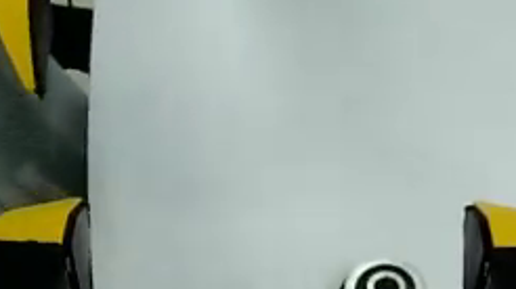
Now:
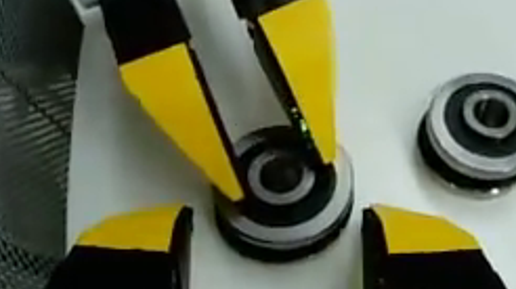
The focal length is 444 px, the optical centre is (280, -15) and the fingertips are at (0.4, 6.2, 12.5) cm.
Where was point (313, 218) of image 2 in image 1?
out of view
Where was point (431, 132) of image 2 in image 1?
out of view
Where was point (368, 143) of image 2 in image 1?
out of view
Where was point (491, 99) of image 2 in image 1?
[387, 278]
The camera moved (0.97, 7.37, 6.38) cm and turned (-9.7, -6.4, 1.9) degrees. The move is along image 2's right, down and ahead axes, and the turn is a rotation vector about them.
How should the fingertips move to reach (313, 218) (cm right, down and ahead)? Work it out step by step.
Same point in image 1: out of view, so can't triangulate
Depth by eye ≈ 11.0 cm
Right of the camera ≈ 0.9 cm
Down from the camera ≈ 6.4 cm
Offset = (right, down, depth) − fingertips = (0.9, 6.4, 11.0) − (0.4, 6.2, 12.5) = (0.5, 0.2, -1.5) cm
If I closed now, would that point be between the fingertips? yes
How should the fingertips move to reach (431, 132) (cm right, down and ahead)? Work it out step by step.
Same point in image 1: out of view, so can't triangulate
Depth by eye ≈ 13.1 cm
Right of the camera ≈ 4.8 cm
Down from the camera ≈ 4.7 cm
Offset = (right, down, depth) − fingertips = (4.8, 4.7, 13.1) − (0.4, 6.2, 12.5) = (4.4, -1.5, 0.6) cm
If I closed now, would that point be between the fingertips? maybe
